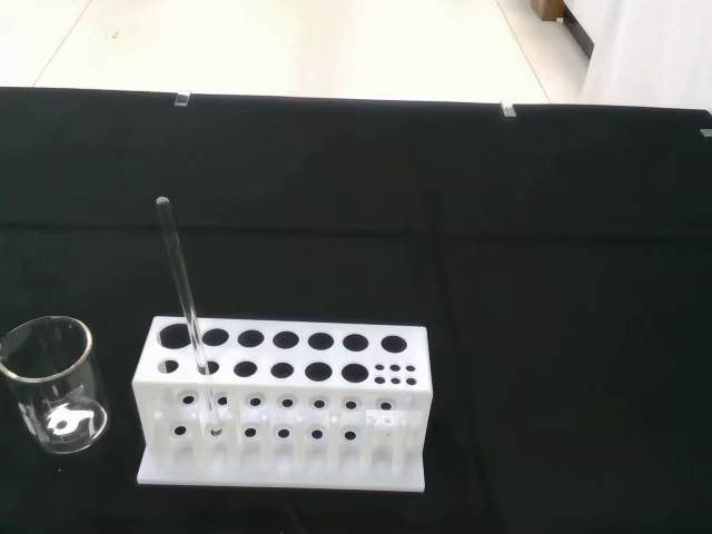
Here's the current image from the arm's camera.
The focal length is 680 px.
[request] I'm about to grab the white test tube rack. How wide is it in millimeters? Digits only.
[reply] 132
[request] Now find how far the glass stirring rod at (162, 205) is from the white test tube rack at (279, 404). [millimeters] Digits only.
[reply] 186
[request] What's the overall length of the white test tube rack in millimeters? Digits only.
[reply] 227
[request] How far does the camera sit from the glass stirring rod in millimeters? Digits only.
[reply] 419
